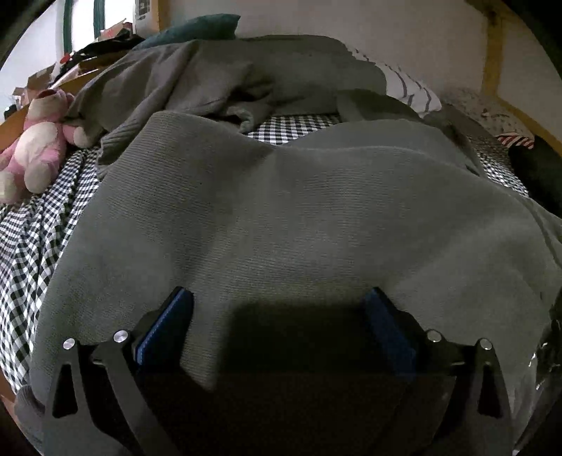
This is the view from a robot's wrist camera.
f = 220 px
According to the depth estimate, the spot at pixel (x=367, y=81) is 12.3 inches from the camera.
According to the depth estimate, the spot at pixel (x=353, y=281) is 4.4 inches from the camera.
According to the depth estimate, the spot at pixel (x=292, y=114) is 12.6 inches from the camera.
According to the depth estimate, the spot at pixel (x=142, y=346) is 2.4 inches from the camera.
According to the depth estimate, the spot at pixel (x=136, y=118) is 8.7 inches from the camera.
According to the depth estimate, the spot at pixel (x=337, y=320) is 4.2 inches from the camera.
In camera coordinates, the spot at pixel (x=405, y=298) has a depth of 4.3 inches.
